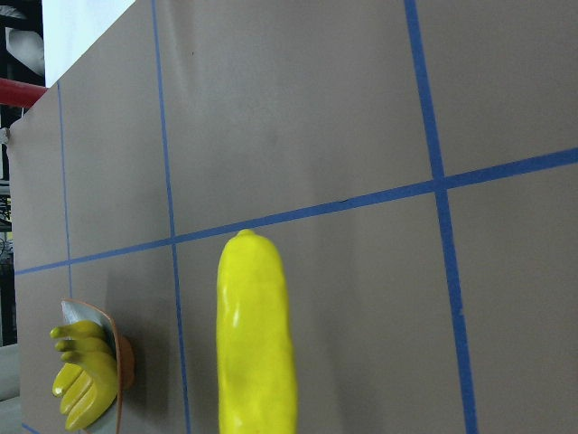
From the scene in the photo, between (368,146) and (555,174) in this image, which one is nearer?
(555,174)

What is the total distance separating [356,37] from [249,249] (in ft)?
0.919

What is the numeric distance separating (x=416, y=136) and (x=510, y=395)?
214mm

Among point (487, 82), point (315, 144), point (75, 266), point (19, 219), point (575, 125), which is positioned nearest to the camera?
point (575, 125)

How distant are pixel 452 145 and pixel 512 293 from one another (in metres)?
0.122

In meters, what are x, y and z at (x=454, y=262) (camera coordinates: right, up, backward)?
(0.133, -0.038, -0.334)

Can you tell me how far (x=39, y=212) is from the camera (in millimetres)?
1004

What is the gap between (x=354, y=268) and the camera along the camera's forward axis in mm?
399

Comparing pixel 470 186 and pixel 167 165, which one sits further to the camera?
pixel 167 165

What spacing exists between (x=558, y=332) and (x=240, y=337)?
231 millimetres

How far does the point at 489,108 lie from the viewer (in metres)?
0.316

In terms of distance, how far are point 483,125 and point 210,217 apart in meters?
0.348

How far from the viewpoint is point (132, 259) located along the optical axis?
691 mm

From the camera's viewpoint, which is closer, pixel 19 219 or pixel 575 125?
pixel 575 125

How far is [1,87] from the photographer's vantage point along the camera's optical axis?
104.6 centimetres

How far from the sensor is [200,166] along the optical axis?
1.852 feet

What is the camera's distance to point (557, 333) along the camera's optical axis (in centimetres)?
28.7

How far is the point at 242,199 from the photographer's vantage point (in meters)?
0.507

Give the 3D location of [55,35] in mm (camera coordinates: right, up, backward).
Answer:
(-683, 526, -1213)

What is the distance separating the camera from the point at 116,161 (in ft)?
2.385

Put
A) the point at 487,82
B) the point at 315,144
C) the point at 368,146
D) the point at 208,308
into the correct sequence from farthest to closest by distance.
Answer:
the point at 208,308 > the point at 315,144 > the point at 368,146 > the point at 487,82

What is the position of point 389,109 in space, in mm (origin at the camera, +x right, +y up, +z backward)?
(90, 95, -373)

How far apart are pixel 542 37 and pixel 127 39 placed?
0.628m
